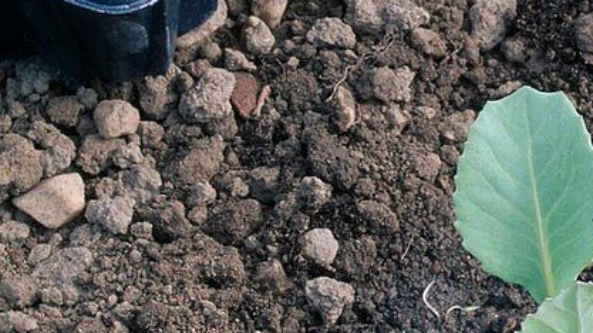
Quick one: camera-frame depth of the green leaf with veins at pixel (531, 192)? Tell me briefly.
Somewhere near 61.2 cm.
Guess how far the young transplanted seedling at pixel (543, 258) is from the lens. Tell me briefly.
The depth is 62.0 cm.
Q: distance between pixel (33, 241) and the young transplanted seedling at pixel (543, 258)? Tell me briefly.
About 15.7 cm.
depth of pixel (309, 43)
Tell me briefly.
It's 74.6 cm away.
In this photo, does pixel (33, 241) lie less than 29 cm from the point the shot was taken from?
no
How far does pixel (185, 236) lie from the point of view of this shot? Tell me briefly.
That's 70.3 cm.
